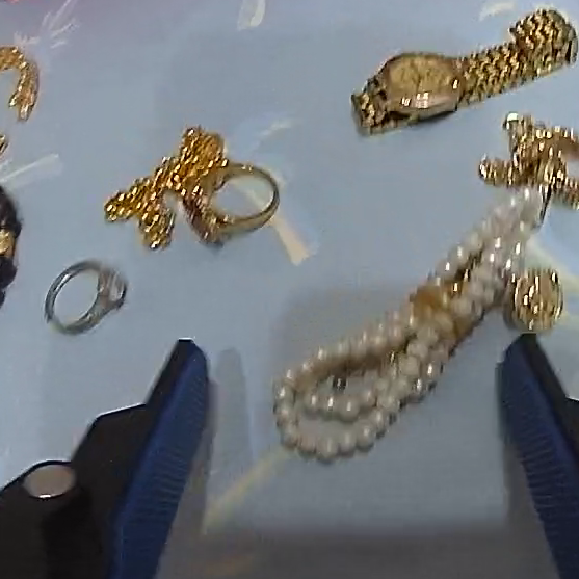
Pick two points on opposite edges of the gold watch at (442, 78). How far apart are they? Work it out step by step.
Real size ≈ 6.4 cm
Endpoints: (353, 106), (576, 36)
Apparent size = sqrt((576 - 353)^2 + (106 - 36)^2) = 234 px
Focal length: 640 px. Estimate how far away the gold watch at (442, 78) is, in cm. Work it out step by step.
Distance from the camera = focal length * real size / apparent size = 640 * 6.4 / 234 = 17.5 cm
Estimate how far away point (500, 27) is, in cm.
18.3
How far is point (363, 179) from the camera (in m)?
0.16
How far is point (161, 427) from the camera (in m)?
0.09
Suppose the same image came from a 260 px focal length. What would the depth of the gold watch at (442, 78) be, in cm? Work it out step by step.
Distance from the camera = focal length * real size / apparent size = 260 * 6.4 / 234 = 7.1 cm
